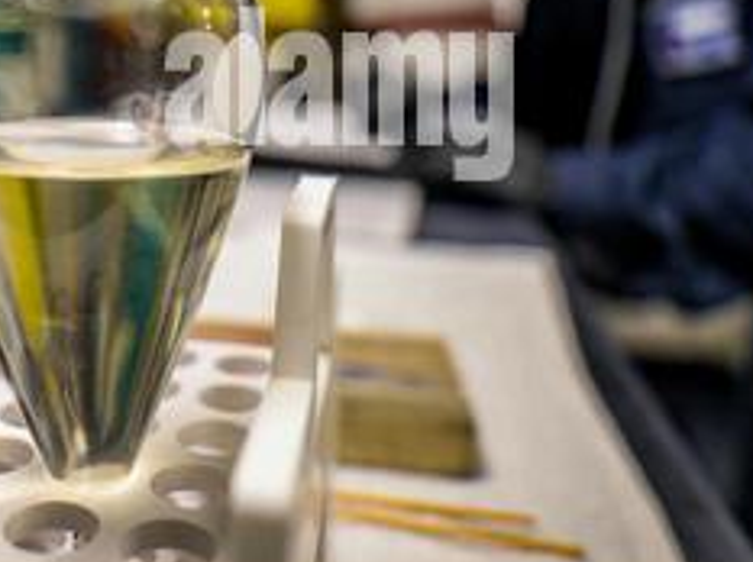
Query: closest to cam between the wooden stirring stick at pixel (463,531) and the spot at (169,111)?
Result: The spot at (169,111)
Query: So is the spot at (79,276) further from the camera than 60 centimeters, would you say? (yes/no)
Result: No
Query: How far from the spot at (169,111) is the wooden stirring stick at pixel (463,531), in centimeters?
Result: Approx. 20.2 centimeters
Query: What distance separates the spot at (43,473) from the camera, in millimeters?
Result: Approx. 272 millimeters
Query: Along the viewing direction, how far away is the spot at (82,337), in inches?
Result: Approx. 10.2 inches
